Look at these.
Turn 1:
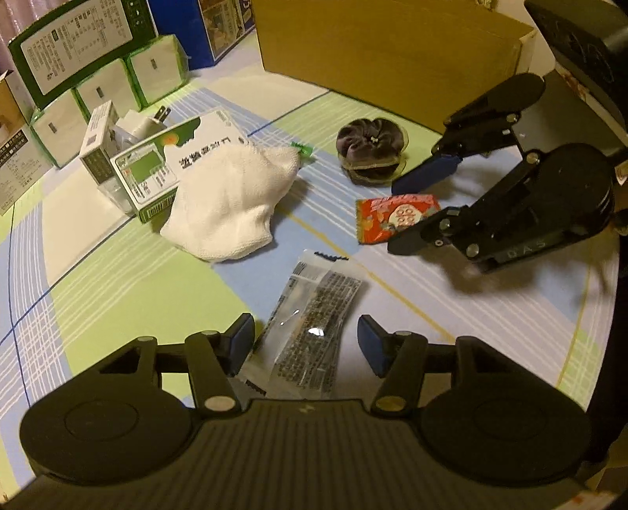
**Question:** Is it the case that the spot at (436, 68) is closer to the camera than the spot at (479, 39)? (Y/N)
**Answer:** N.

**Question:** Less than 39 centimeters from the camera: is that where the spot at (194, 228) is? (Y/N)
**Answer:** Y.

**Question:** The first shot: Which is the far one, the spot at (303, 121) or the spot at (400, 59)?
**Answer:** The farther one is the spot at (303, 121).

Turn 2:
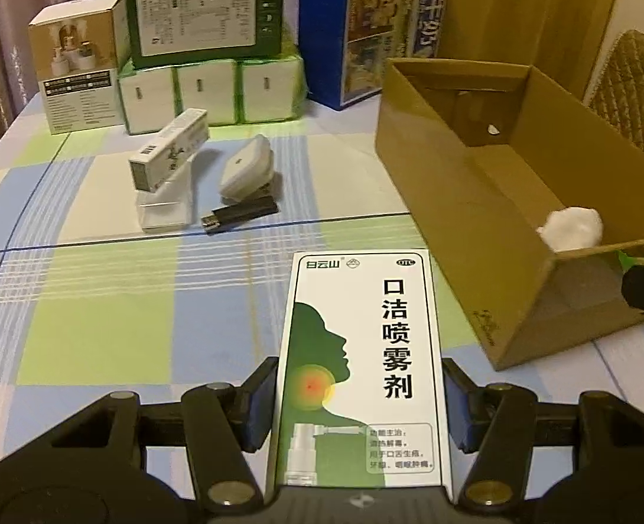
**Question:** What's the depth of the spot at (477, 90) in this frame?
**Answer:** 50.8 centimeters from the camera.

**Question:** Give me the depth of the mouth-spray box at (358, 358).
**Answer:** Approximately 14.0 centimeters.

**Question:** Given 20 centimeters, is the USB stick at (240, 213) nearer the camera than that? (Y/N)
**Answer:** N.

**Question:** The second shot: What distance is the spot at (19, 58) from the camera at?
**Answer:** 122.1 centimeters or so.

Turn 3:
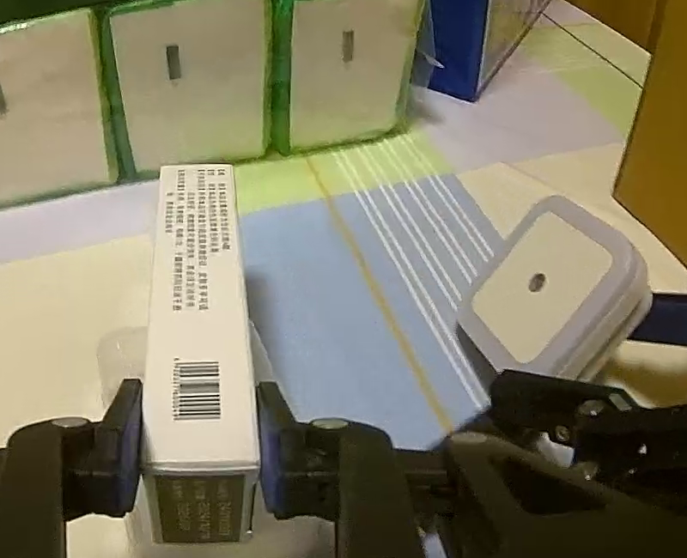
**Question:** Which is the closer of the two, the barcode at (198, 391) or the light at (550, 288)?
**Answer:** The barcode, it seems.

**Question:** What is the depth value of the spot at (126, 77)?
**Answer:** I'd estimate 27.7 centimeters.

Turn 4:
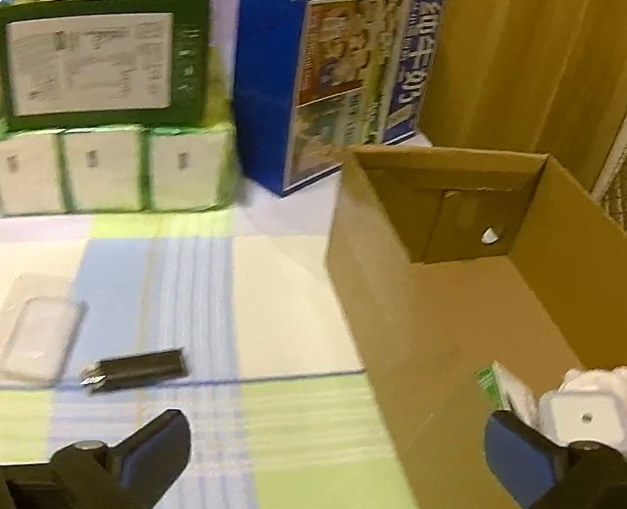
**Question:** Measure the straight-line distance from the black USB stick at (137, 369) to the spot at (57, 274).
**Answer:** Straight line: 14.4 centimeters.

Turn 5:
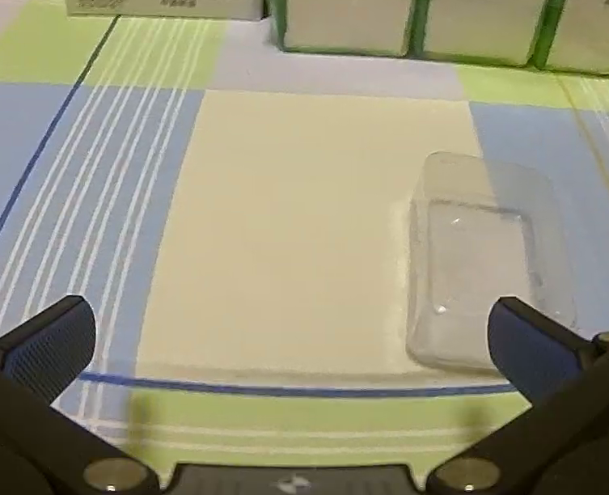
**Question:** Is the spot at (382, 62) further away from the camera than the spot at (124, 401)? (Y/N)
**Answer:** Y.

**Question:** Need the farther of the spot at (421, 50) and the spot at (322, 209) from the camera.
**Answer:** The spot at (421, 50) is the farther one.

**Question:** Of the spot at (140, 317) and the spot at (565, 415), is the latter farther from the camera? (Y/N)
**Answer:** N.

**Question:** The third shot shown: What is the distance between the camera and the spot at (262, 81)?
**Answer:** 30.8 centimeters or so.

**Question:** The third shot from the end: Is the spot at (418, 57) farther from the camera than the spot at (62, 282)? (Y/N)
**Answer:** Y.

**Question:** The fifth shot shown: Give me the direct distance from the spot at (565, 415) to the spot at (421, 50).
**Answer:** It's about 30.6 centimeters.

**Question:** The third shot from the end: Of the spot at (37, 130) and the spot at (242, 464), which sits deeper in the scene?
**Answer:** That would be the spot at (37, 130).

